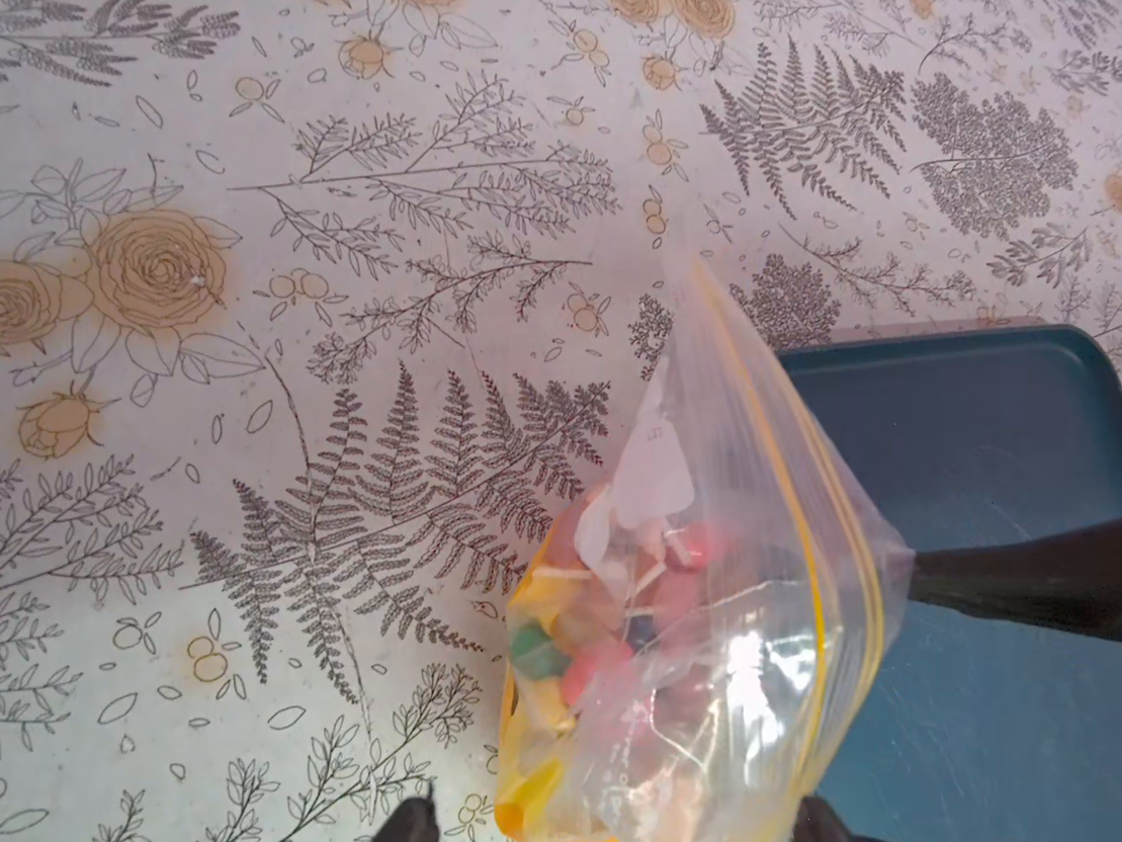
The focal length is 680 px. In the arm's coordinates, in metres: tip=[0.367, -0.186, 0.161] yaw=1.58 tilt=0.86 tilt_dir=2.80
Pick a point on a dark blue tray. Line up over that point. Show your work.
Dark blue tray: at (999, 762)
Where the gripper would land: (455, 737)
Gap right in the image ≈ 0.236 m
Gap up in the image ≈ -0.015 m
Image right, in the arm's axes = (cos(yaw), sin(yaw)) = (cos(1.58), sin(1.58)) = (-0.009, 1.000)
Image up, in the arm's axes = (-sin(yaw), cos(yaw)) = (-1.000, -0.009)
Move = gap right × image right + gap up × image up = 0.236 × (-0.009, 1.000) + (-0.015) × (-1.000, -0.009) = (0.013, 0.236) m
Goal = tip + move = (0.367, -0.186) + (0.013, 0.236) = (0.380, 0.050) m
Distance to move = √(0.013² + 0.236²) = 0.236 m
Lined up before moving (within 0.02 m)? 0.236 ≥ 0.02, so no
